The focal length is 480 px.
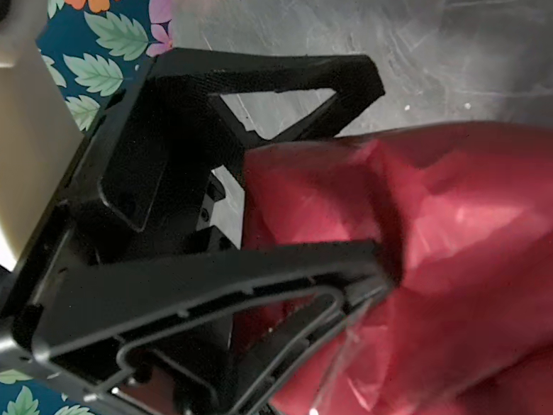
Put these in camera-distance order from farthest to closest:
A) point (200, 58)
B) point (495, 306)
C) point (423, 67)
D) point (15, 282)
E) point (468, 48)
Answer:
point (423, 67), point (468, 48), point (200, 58), point (15, 282), point (495, 306)

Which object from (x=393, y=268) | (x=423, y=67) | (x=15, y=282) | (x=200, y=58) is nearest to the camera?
(x=393, y=268)

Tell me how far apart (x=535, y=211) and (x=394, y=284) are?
38 millimetres

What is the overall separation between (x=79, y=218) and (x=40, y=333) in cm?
4.2

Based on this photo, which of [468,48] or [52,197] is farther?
[468,48]

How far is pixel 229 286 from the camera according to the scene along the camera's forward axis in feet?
0.346

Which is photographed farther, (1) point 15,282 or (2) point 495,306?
(1) point 15,282

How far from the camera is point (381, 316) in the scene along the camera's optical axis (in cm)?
11.0

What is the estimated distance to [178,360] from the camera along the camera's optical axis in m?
0.126

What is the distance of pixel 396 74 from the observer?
0.266 m

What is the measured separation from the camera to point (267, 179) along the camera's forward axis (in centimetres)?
14.3

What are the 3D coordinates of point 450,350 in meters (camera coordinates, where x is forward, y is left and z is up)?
(0.089, -0.033, -0.025)

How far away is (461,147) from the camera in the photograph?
0.093 m

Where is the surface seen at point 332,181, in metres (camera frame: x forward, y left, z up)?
(0.123, -0.015, 0.006)

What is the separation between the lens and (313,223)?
0.127 m

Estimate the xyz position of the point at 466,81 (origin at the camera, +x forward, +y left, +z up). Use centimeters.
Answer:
(22.9, -9.4, 5.8)

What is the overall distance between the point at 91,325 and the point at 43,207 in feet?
0.178

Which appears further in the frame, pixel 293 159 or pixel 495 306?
pixel 293 159

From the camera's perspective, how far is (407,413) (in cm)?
10.0

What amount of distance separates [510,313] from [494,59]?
0.558 feet

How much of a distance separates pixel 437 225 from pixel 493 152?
1.6 centimetres

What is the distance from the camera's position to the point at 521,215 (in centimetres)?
7.6

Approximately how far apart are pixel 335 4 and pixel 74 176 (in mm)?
213
